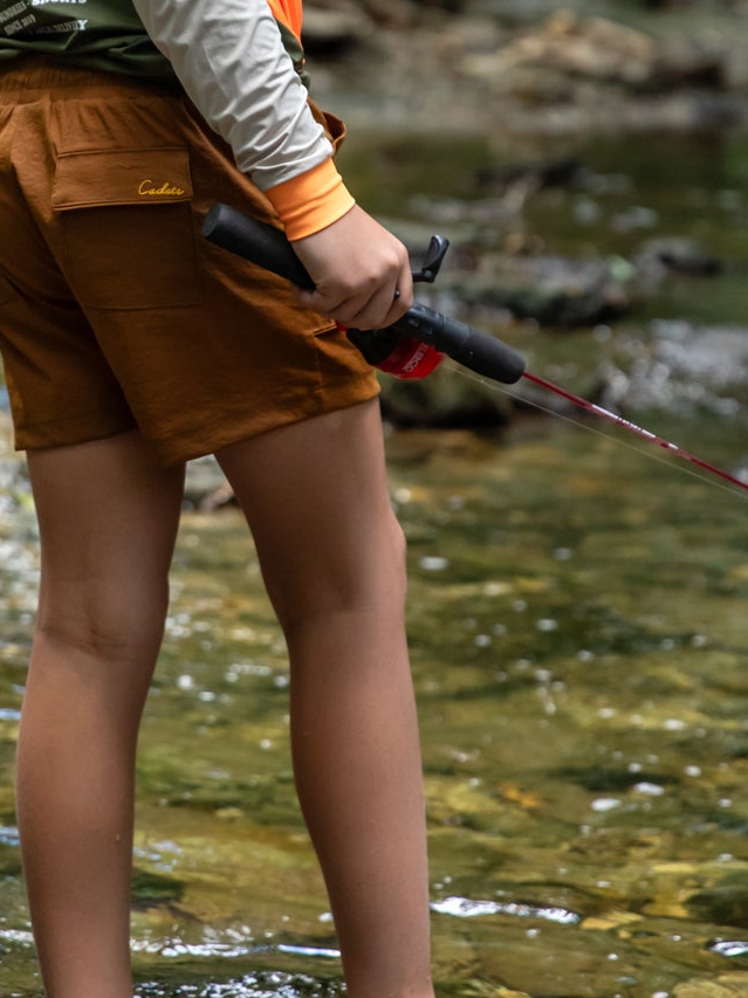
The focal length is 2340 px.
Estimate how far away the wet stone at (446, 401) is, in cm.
602.7
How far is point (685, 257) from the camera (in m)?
8.148
